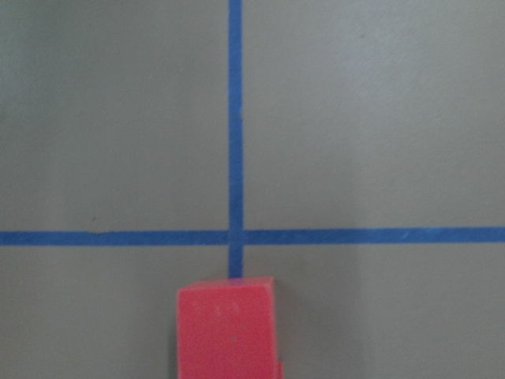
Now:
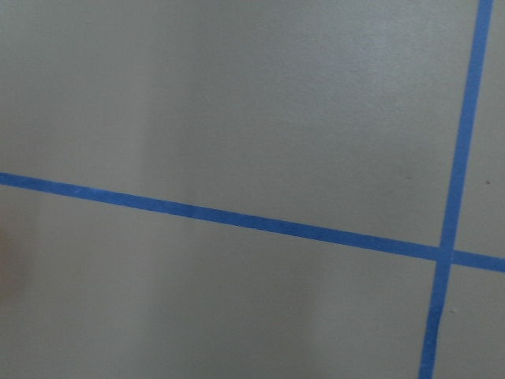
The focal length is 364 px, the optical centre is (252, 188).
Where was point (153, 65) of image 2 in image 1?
[455, 71]
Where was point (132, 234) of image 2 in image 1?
[488, 275]
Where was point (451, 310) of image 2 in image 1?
out of view
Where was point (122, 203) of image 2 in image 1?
[465, 239]
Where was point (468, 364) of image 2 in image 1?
out of view
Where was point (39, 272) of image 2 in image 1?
[377, 349]
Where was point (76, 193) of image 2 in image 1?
[402, 238]
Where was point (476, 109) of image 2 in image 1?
out of view
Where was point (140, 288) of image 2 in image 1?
out of view
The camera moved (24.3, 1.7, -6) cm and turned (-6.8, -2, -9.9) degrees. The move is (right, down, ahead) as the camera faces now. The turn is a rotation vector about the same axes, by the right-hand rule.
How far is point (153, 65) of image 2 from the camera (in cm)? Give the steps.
Same point in image 1: (455, 71)
Lens distortion: small
Corrected for the turn = (455, 71) rotated by (6.8, 2, 9.9) degrees = (503, 59)
Disparity in x = 503 - 153 = 350 px
Pixels from centre = 503 - 252 = 251 px
Depth = (focal length * move right - pixels from centre * move ahead) / disparity = (364 * 24.3 - 251 * (-6)) / 350 = (8845.2 - (-1506)) / 350 = 10351.2 / 350 = 29.6 cm
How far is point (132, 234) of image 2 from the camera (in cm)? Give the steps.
Same point in image 1: (488, 275)
Lens distortion: small
Corrected for the turn = (488, 275) rotated by (6.8, 2, 9.9) degrees = (485, 272)
Disparity in x = 485 - 132 = 353 px
Pixels from centre = 485 - 252 = 233 px
Depth = (focal length * move right - pixels from centre * move ahead) / disparity = (364 * 24.3 - 233 * (-6)) / 353 = (8845.2 - (-1398)) / 353 = 10243.2 / 353 = 29.0 cm
